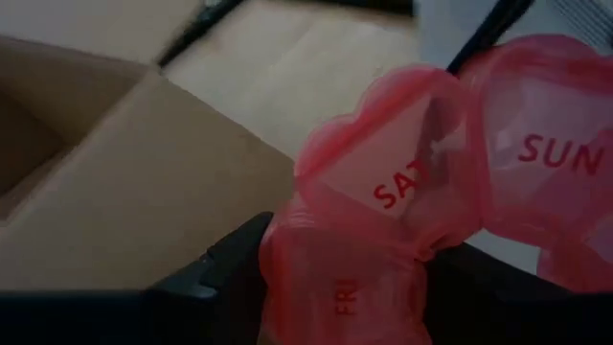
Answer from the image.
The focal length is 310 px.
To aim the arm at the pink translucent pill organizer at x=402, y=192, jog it 1.3 cm to the right and 2.5 cm up.
